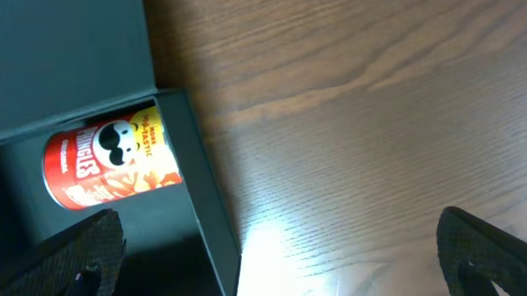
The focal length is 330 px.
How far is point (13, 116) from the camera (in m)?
0.230
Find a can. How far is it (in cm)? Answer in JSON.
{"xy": [109, 160], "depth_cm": 24.3}
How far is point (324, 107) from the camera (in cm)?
31.4
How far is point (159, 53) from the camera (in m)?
0.303
